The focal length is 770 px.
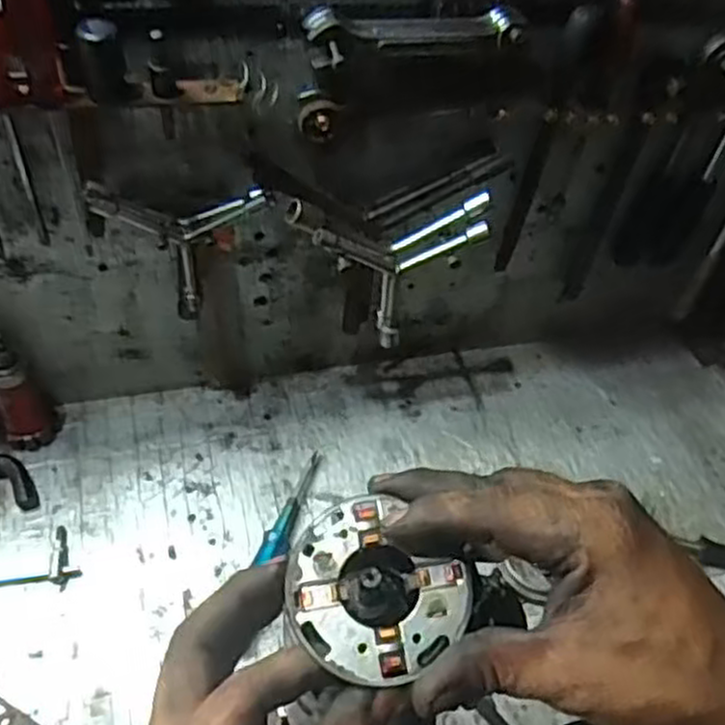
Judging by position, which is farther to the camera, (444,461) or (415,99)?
(444,461)

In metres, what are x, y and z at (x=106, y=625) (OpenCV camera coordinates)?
(-0.206, 0.212, 0.625)

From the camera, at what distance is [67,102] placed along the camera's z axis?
0.500m

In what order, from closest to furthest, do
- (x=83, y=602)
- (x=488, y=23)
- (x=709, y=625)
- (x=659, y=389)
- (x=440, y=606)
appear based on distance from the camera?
1. (x=709, y=625)
2. (x=440, y=606)
3. (x=488, y=23)
4. (x=83, y=602)
5. (x=659, y=389)

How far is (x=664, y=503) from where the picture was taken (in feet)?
2.394

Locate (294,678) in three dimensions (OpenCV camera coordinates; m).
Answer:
(-0.026, 0.122, 0.299)

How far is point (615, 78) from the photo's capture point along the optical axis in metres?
0.586

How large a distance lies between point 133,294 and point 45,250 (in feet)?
0.278

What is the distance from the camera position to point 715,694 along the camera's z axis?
0.275m

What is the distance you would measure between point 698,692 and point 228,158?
47.3cm

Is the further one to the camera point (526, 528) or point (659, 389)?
point (659, 389)

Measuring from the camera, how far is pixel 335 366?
0.808 meters

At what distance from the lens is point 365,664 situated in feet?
0.986

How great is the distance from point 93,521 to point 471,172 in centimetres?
44.1

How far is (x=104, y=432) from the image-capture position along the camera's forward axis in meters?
0.742

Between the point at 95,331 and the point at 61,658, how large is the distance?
0.907 ft

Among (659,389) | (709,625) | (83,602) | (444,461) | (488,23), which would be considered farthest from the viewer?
(659,389)

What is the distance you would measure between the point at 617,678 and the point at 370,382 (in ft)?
1.774

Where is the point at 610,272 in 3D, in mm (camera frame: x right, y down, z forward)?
(255, -93, 784)

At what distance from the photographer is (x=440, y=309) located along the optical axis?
0.779 metres

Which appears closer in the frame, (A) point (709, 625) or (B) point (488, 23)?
(A) point (709, 625)

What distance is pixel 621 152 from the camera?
66.0cm

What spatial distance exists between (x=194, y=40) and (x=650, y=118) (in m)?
0.363
